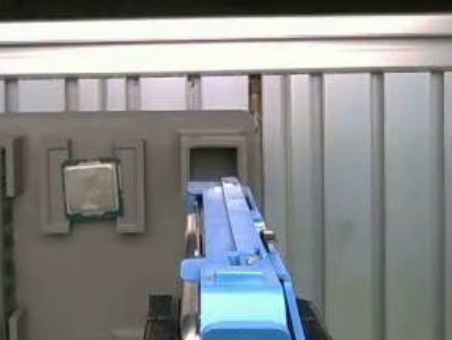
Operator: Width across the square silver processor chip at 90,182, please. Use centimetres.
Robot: 3.6 cm
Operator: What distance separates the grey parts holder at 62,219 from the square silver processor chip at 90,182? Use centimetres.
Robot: 3.0 cm
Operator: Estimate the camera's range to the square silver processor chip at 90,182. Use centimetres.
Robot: 39.0 cm
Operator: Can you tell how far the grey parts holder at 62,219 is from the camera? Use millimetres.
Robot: 393 mm
